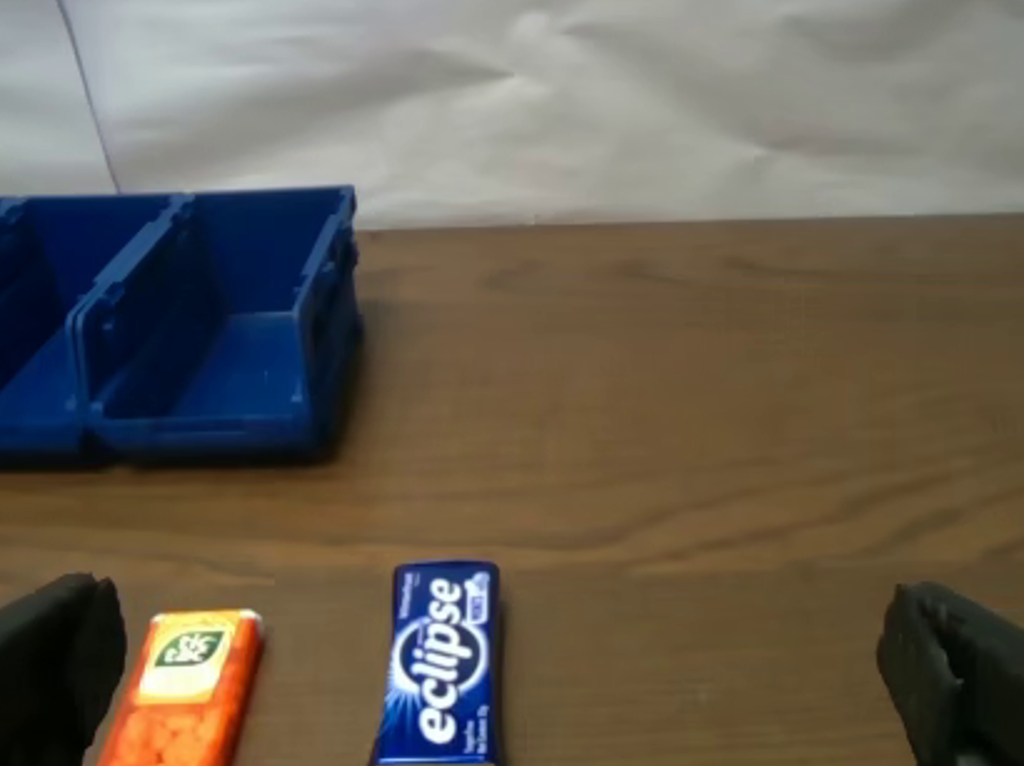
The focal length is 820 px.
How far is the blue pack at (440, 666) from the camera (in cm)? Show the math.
Physical span ≈ 3.5 cm
Endpoints: (388, 666), (498, 666)
Span in pixels = 498 - 388 = 110 px
Depth = focal length · physical span / span in pixels = 820 · 3.5 / 110 = 26.1 cm
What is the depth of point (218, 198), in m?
0.46
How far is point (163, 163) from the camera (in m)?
0.58
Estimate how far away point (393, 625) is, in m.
0.28
